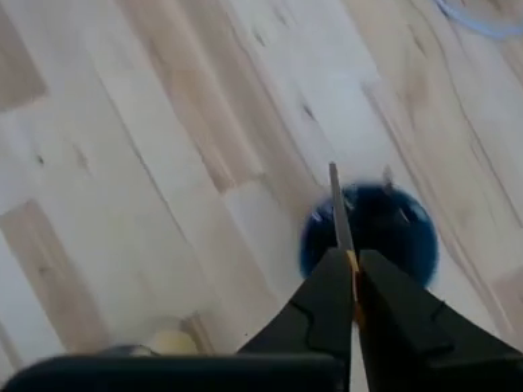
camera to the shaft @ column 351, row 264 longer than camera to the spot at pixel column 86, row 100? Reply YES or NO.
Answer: NO
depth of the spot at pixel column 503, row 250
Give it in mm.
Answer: Seen from the camera, the spot at pixel column 503, row 250 lies at a depth of 374mm.
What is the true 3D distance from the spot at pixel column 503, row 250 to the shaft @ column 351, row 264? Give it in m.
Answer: Taking depth into account, the spot at pixel column 503, row 250 and the shaft @ column 351, row 264 are 0.347m apart.
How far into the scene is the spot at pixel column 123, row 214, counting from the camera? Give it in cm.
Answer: The spot at pixel column 123, row 214 sits 39.1cm from the camera.
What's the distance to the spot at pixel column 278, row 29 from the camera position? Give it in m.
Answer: From the lens, the spot at pixel column 278, row 29 is about 0.387m away.
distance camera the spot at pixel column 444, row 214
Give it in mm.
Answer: From where the picture was taken, the spot at pixel column 444, row 214 is about 377mm away.
